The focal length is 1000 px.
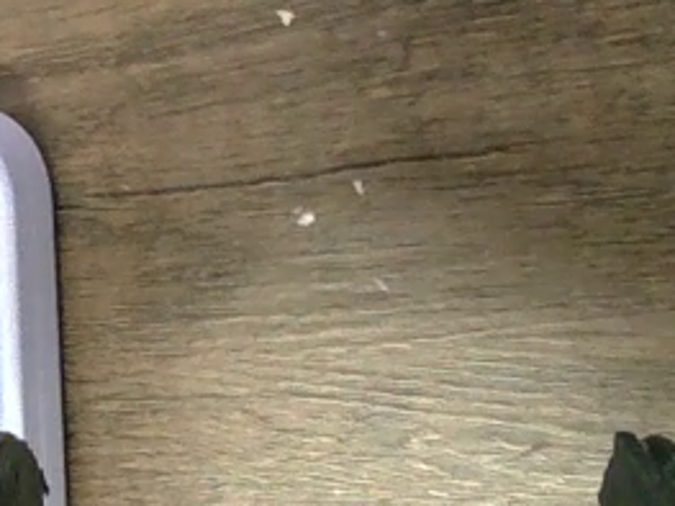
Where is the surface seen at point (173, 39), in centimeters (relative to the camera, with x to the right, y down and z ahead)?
(-2.3, -3.0, 14.0)

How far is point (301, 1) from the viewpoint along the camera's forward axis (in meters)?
0.132

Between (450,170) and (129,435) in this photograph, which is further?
(129,435)

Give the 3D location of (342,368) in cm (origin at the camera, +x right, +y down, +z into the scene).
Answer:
(0.1, 1.5, 14.0)

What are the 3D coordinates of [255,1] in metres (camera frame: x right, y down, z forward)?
(-0.011, -0.034, 0.134)

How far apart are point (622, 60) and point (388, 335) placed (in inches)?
1.85

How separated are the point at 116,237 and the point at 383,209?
43 mm

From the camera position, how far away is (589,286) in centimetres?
12.5

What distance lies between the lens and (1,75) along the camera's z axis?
6.01 inches

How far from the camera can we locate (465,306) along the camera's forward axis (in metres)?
0.132

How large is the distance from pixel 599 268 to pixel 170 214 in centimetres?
6.1

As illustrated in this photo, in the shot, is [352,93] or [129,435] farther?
[129,435]

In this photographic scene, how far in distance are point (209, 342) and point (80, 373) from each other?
0.024m

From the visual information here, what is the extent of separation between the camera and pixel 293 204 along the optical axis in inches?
5.43

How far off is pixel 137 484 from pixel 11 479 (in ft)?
0.217

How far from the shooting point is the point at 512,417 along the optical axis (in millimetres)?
133

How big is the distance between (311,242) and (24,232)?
0.138 ft

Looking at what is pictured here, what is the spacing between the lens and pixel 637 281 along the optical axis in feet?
0.404

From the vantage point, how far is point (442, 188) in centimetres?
13.0

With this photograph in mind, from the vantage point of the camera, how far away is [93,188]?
150 millimetres
